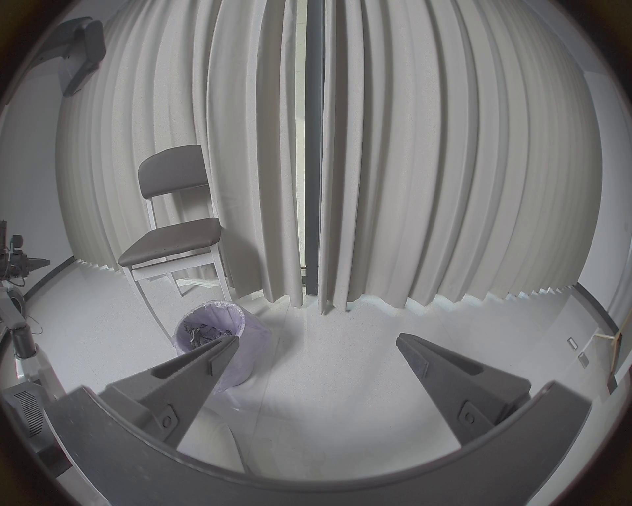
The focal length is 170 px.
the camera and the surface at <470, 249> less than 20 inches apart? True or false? false
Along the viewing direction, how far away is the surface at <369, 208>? 25.4 inches
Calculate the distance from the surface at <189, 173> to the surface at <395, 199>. 36.6 inches
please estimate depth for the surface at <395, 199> 25.4 inches
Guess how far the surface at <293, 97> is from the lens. 17.4 inches
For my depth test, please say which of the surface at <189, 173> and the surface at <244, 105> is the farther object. the surface at <189, 173>
